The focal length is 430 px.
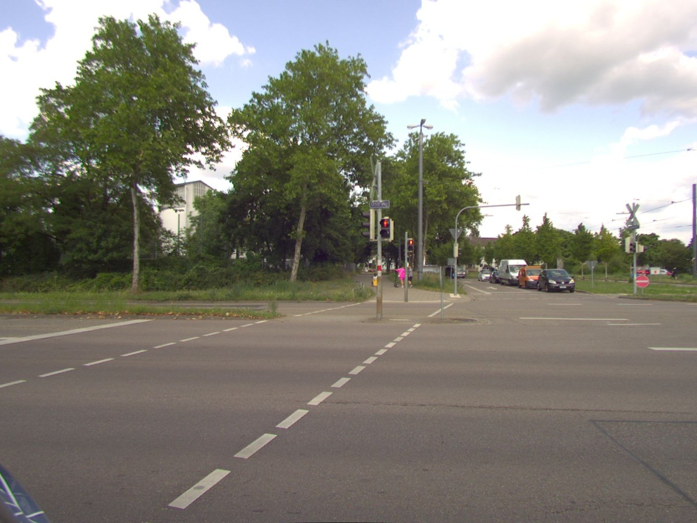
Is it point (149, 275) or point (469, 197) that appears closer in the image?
point (149, 275)

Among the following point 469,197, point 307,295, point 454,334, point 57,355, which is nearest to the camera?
point 57,355

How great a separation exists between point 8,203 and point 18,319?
59.9 ft

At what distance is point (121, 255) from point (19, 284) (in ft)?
20.4

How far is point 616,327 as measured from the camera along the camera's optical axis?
10.6 m

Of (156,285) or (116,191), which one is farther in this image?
(116,191)

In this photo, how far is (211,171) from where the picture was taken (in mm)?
25174

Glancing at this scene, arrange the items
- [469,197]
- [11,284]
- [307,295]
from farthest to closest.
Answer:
1. [469,197]
2. [11,284]
3. [307,295]

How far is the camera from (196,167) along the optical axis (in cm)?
2401

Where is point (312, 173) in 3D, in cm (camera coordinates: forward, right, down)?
(2124, -175, -420)

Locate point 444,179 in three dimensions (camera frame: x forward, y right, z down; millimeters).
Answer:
(36232, 8002, -6636)

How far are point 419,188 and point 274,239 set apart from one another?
40.7 ft

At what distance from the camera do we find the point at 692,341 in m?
8.47

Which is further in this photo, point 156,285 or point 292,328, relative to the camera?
point 156,285

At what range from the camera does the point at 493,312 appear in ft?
49.1

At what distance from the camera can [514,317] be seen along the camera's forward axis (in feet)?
42.3

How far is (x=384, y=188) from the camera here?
27636mm

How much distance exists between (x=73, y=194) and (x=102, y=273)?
17.3ft

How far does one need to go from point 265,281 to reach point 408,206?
14060 millimetres

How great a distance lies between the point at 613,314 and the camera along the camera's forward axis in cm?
1412

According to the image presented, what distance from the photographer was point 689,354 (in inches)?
284

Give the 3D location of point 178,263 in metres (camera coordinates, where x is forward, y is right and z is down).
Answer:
(31.18, -12.20, 0.11)

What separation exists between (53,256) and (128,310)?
23.3 meters
